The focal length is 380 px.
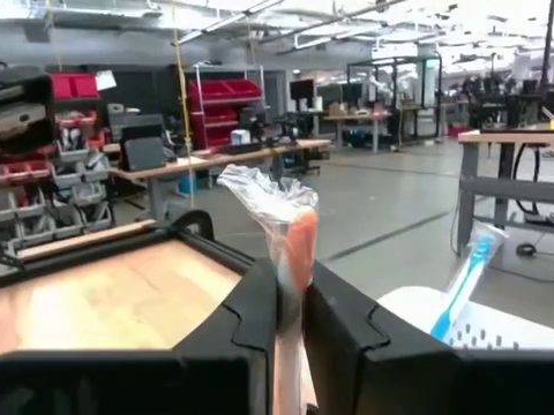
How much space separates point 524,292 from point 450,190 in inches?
89.11

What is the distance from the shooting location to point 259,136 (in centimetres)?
309.1

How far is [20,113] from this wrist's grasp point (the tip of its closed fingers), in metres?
0.207

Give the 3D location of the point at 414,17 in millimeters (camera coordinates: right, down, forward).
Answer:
(1938, -2688, 5418)

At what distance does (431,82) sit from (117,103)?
14.841 feet

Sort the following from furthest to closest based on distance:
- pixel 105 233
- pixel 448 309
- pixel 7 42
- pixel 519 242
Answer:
1. pixel 7 42
2. pixel 519 242
3. pixel 105 233
4. pixel 448 309

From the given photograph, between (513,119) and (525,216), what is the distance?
2.051 feet

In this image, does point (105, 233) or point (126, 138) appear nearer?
point (105, 233)

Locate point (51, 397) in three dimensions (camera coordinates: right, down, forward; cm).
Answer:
(-2.2, 1.8, 3.4)

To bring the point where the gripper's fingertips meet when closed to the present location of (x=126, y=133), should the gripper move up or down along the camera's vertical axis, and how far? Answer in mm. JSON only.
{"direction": "up", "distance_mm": 459}

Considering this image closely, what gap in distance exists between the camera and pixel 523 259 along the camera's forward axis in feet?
8.196

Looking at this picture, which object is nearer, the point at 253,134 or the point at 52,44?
the point at 253,134

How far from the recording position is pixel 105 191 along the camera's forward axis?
7.034 ft

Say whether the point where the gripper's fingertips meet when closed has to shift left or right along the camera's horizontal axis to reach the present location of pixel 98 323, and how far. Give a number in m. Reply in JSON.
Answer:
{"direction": "left", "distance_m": 0.228}

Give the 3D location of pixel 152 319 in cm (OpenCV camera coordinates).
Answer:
(-15.7, 14.2, 45.8)

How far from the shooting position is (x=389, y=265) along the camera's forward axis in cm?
254.9

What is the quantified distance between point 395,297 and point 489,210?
8.986 feet

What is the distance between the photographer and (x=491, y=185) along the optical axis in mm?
2434

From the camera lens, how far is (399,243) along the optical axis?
2.892 meters

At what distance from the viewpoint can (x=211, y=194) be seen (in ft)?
15.972

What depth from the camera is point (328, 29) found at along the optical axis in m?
5.526

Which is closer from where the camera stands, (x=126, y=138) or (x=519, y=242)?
(x=126, y=138)

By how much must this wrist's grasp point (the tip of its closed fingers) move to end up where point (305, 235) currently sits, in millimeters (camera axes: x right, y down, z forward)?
(5, -12, -19)

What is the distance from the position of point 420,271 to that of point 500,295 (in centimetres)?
45.1

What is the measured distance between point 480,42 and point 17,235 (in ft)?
19.581

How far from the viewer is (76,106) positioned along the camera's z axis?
1999 millimetres

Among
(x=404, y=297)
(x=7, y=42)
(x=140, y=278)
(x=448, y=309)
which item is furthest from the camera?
(x=7, y=42)
